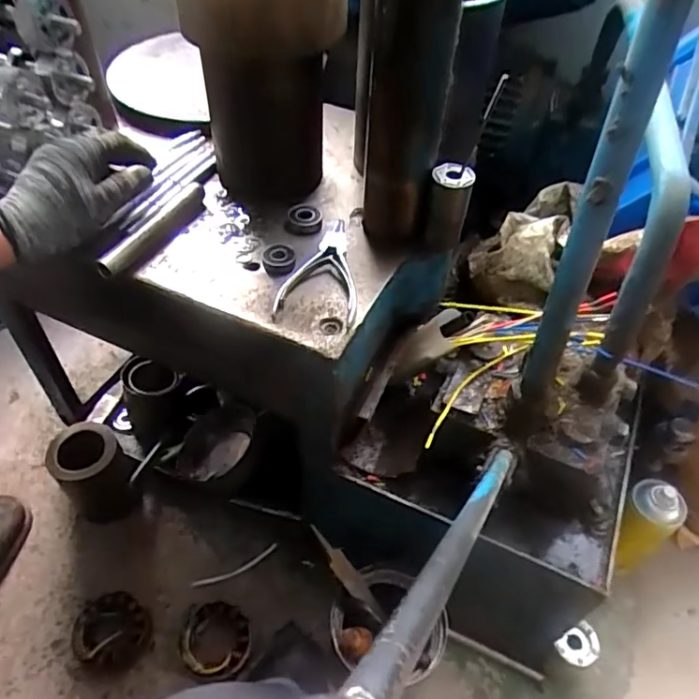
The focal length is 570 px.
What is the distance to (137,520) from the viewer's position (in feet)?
2.712

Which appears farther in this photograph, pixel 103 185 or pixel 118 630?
pixel 118 630

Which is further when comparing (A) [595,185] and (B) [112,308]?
(B) [112,308]

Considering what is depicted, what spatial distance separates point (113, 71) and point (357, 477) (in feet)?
2.178

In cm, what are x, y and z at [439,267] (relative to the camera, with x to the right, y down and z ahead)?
(9.2, -8.3, 58.2)

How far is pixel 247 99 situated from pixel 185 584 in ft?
1.987

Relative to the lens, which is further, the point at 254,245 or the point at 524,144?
the point at 524,144

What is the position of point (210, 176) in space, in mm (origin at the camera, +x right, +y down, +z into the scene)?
(-149, -185, 610)

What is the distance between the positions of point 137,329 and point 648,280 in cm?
46.9

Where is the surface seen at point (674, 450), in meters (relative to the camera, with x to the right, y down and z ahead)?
(0.417, 0.129, 0.735)

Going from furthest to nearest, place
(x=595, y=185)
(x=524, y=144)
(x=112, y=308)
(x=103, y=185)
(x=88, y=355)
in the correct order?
(x=88, y=355)
(x=524, y=144)
(x=112, y=308)
(x=103, y=185)
(x=595, y=185)

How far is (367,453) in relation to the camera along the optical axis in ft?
2.005

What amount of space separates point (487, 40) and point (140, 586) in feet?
2.503

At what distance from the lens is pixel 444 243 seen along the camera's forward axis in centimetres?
54.9

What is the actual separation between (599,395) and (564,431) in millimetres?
51

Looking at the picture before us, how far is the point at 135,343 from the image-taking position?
1.981ft

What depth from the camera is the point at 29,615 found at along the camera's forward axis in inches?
28.55

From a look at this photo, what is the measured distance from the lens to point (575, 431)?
0.525 meters

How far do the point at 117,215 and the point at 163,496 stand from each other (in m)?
0.450

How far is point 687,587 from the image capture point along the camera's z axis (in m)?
0.780

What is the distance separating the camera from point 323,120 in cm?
72.8

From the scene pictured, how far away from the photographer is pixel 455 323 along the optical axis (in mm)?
599

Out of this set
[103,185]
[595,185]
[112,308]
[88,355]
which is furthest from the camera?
[88,355]
